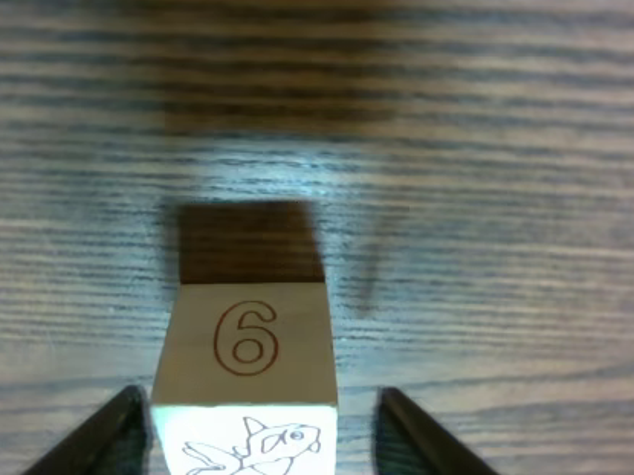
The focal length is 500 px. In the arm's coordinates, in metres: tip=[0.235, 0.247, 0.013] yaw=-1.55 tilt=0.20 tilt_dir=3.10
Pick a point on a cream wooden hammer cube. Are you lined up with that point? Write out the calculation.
Cream wooden hammer cube: at (243, 399)
Spot straight below the gripper: (257, 413)
Offset right in the picture ≈ -0.003 m
Offset up in the picture ≈ 0.015 m
Picture right, in the arm's axes = (cos(yaw), sin(yaw)) = (cos(-1.55), sin(-1.55)) = (0.021, -1.000)
Picture up, in the arm's axes = (-sin(yaw), cos(yaw)) = (1.000, 0.021)
Move = offset right · picture right + offset up · picture up = -0.003 · (0.021, -1.000) + 0.015 · (1.000, 0.021) = (0.015, 0.003) m
Target = tip + move = (0.235, 0.247) + (0.015, 0.003) = (0.250, 0.250) m
Length of the move = √(0.015² + 0.003²) = 0.015 m
Lined up (within 0.02 m)? 0.015 < 0.02, so yes
